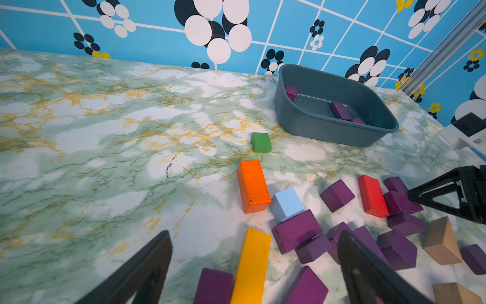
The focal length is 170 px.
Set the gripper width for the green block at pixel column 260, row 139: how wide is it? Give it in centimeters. approximately 3.3 centimeters
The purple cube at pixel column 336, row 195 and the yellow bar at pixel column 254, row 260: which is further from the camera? the purple cube
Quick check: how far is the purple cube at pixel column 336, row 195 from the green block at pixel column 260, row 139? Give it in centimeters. approximately 13.9 centimeters
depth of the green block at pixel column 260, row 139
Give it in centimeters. approximately 29.2 centimeters
